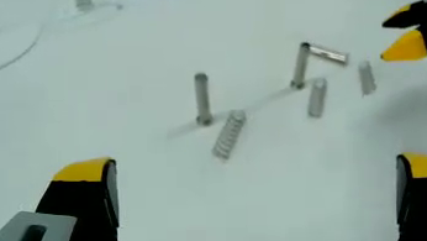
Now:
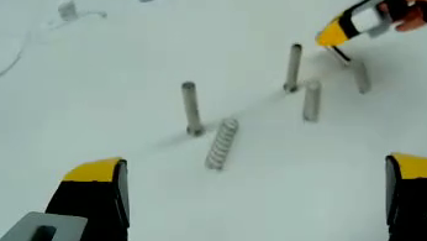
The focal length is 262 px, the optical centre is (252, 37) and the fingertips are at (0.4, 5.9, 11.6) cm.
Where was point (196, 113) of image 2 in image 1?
[207, 103]
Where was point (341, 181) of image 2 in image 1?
[343, 176]
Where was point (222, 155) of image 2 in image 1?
[230, 145]
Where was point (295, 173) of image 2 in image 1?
[298, 166]
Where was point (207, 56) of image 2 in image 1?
[219, 50]
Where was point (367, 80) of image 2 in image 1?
[372, 82]
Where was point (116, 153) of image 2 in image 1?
[114, 149]
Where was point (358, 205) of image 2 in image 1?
[360, 201]
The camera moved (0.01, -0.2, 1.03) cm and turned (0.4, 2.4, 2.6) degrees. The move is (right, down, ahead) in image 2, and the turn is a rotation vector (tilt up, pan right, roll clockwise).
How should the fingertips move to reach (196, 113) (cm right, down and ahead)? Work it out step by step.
Same point in image 1: (207, 103)
Lens distortion: small
Without the rotation = (207, 103) rotated by (-0.4, -2.4, -2.6) degrees = (199, 108)
Disparity in y = 108 - 113 = -5 px, too small to triangulate
Estimated depth ~ 21.8 cm
Right of the camera ~ -4.8 cm
Down from the camera ~ 6.6 cm
From the fingertips = (right, down, depth) - fingertips = (-4.8, 6.6, 21.8) - (0.4, 5.9, 11.6) = (-5.2, 0.7, 10.2) cm
Between the fingers? no
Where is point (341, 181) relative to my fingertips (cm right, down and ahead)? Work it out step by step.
Same point in image 1: (343, 176)
Lens distortion: too large to triangulate
Estimated depth ~ 19.1 cm
Right of the camera ~ 7.6 cm
Down from the camera ~ 12.3 cm
From the fingertips = (right, down, depth) - fingertips = (7.6, 12.3, 19.1) - (0.4, 5.9, 11.6) = (7.2, 6.4, 7.5) cm
Between the fingers? no
